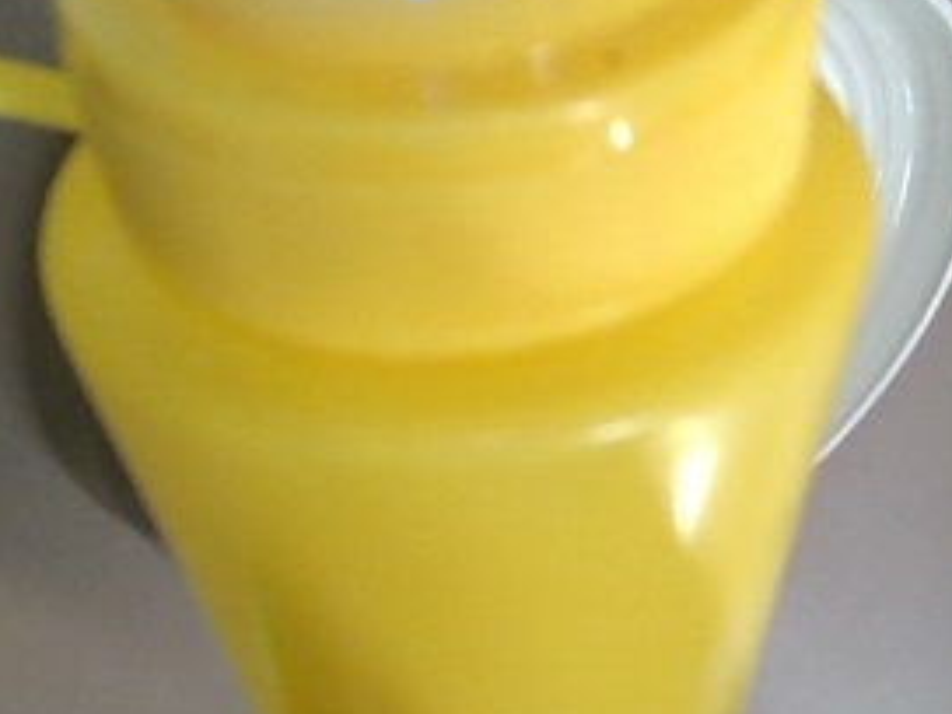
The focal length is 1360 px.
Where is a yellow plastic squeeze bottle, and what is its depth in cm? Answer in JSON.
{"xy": [456, 246], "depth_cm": 8.4}
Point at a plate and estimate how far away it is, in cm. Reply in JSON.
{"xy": [897, 54], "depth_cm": 29.6}
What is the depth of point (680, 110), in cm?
8.7
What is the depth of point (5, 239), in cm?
22.0
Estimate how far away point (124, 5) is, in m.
0.085
